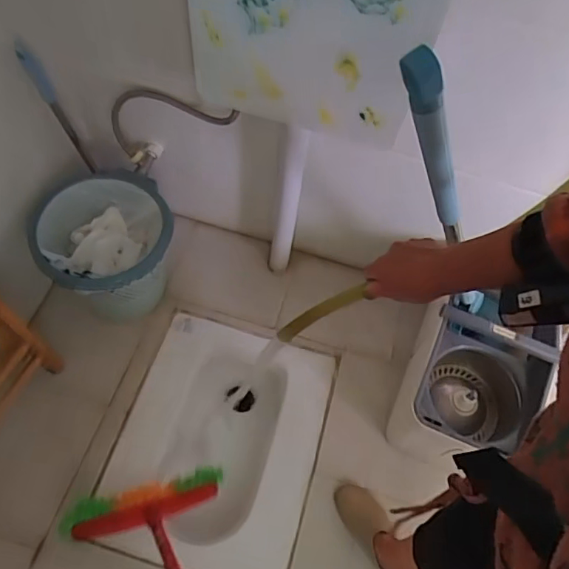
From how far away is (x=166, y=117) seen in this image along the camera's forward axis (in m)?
0.991

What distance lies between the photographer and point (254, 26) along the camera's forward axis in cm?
70.4

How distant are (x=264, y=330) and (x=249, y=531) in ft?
1.457

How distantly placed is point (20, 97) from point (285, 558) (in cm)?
98.7

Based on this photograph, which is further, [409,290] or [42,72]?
[42,72]

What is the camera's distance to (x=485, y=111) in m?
0.829

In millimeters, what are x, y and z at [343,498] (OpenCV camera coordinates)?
(124, 452, 1065)

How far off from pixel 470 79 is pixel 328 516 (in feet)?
2.835

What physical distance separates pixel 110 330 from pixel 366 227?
0.641 metres

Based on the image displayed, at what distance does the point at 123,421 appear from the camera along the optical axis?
3.580 feet

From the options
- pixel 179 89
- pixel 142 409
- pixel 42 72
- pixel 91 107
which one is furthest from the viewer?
pixel 142 409

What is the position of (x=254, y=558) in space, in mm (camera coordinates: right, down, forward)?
(-59, 538, 992)

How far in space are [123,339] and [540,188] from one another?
95.5cm

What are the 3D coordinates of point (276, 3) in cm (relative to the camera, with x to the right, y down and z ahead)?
(-1.1, -37.1, 66.1)

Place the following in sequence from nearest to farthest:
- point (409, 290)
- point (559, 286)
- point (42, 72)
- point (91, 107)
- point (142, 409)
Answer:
1. point (559, 286)
2. point (409, 290)
3. point (42, 72)
4. point (91, 107)
5. point (142, 409)

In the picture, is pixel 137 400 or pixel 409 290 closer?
pixel 409 290

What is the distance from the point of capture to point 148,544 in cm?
100.0

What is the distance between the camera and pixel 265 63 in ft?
2.473

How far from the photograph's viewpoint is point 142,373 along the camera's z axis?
1.168m

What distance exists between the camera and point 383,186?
1.002 meters

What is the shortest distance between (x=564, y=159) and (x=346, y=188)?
15.92 inches

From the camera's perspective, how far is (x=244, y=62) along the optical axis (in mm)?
761
